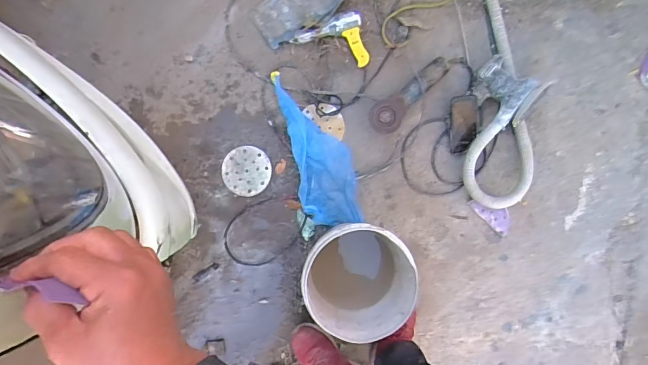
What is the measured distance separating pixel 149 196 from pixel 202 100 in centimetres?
59.3

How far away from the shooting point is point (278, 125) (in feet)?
3.915

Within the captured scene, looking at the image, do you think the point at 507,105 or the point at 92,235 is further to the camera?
the point at 507,105

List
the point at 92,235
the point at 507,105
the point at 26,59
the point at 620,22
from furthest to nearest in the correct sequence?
the point at 620,22 → the point at 507,105 → the point at 26,59 → the point at 92,235

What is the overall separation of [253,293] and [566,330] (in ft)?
2.914

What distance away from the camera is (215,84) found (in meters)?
1.173

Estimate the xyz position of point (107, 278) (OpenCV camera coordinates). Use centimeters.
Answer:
(-15.2, 6.8, 29.0)

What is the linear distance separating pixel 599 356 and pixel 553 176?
535 mm

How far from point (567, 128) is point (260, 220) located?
0.922m

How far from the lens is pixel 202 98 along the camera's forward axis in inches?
46.09

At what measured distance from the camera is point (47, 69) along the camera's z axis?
64.6 cm

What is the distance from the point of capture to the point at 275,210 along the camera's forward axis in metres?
1.194

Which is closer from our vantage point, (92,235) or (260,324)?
(92,235)

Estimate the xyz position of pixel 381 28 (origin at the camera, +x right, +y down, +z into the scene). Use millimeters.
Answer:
(162, -432, 1160)

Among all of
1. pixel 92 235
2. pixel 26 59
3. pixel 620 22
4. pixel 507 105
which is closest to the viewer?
pixel 92 235

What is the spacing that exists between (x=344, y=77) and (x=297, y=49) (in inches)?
6.31

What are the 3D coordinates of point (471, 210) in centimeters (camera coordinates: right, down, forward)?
(42.1, 8.1, 117.7)

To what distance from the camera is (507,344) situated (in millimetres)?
1173

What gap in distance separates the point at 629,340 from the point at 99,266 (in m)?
1.430

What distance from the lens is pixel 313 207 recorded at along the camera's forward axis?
1150 millimetres

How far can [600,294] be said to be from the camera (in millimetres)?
1186

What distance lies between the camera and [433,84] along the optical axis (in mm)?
1128

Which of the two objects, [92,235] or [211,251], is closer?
[92,235]
